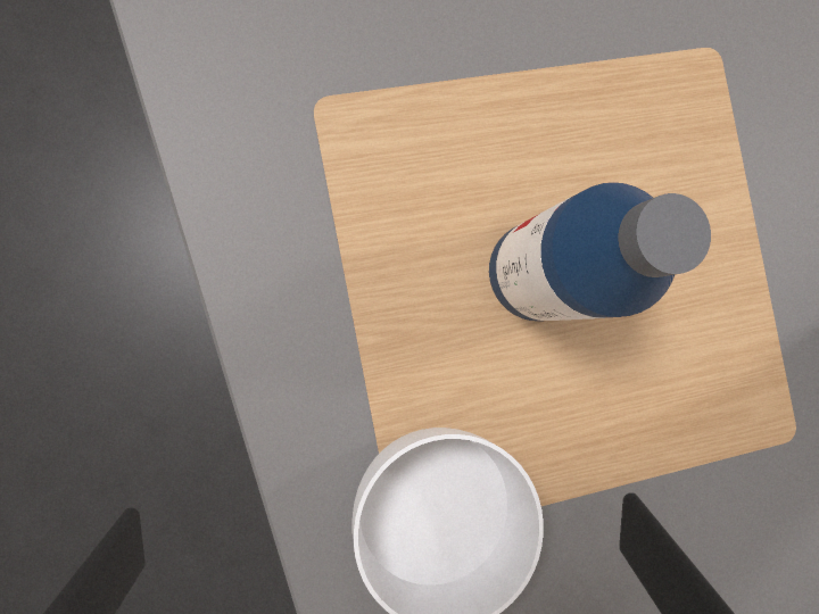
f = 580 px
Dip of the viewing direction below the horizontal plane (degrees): 81
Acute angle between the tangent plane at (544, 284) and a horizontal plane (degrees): 90
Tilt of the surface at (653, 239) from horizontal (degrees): 0
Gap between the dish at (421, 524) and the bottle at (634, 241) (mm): 72
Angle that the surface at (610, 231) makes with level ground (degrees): 58
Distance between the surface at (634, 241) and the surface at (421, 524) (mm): 201
